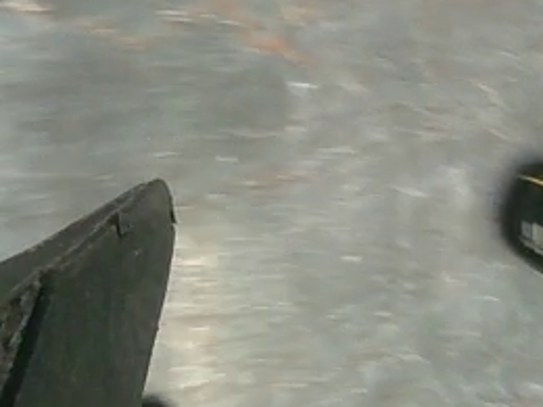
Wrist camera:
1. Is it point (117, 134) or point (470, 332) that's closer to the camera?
Point (117, 134).
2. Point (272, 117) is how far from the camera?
About 30.5cm.
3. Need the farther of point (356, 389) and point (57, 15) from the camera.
Point (356, 389).
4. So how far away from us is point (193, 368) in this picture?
About 30.1cm.
